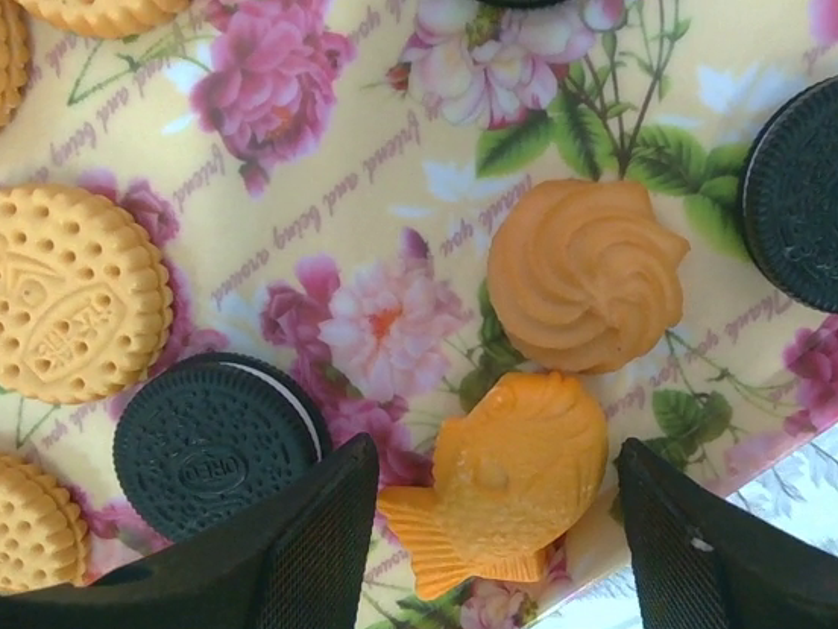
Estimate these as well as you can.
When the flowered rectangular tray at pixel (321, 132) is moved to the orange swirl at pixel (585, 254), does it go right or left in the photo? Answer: right
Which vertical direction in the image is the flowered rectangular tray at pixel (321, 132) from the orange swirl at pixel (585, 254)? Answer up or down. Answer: up
